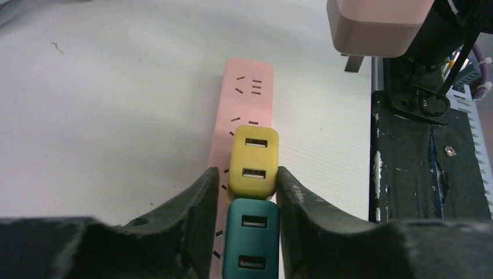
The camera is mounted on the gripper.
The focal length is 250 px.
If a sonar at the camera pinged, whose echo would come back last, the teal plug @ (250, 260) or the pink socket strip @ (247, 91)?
The pink socket strip.
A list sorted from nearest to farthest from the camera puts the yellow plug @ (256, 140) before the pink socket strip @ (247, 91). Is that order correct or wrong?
Correct.
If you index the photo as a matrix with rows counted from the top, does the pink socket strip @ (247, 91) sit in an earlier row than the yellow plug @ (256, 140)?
Yes.
